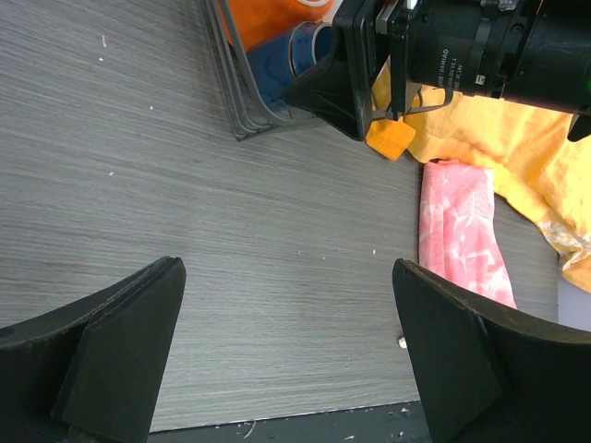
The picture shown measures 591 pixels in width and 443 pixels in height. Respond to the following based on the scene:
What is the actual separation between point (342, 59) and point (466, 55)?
0.070m

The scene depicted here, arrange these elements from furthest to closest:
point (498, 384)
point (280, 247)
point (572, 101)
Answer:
point (280, 247) → point (572, 101) → point (498, 384)

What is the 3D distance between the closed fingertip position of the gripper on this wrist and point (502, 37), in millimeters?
167

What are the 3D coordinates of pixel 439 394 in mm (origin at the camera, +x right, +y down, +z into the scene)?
(42, 50, 105)

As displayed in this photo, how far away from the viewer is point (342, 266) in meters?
0.438

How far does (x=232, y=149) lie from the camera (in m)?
0.374

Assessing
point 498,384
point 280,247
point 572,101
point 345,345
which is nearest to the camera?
point 498,384

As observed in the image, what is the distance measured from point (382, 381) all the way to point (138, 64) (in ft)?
1.475

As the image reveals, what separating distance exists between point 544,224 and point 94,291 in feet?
2.486

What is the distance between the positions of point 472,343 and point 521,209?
677 millimetres

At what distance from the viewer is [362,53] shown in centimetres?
19.8

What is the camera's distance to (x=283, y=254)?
15.61 inches

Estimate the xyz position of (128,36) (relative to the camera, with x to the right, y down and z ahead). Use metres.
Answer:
(-0.154, -0.172, 0.329)

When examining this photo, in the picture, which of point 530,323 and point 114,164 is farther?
point 114,164

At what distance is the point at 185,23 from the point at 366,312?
38.0 cm

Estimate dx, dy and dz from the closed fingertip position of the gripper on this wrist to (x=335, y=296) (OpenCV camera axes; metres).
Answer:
(0.050, 0.068, 0.279)

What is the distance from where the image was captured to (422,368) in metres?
0.119

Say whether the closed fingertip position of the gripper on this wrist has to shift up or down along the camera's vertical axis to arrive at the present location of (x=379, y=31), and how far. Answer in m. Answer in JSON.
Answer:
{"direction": "up", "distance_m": 0.122}

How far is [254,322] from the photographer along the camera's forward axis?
0.371 meters

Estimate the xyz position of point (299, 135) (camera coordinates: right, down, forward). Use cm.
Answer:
(0.4, -10.2, 42.1)

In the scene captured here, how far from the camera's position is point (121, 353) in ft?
0.311

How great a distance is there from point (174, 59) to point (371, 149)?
26.2 cm

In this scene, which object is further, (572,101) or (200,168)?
(200,168)

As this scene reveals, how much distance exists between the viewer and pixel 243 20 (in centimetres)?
33.0

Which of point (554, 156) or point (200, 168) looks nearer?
point (200, 168)

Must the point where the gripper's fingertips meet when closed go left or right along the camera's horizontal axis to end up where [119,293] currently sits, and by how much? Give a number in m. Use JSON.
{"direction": "left", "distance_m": 0.047}

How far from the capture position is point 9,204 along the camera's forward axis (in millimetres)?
272
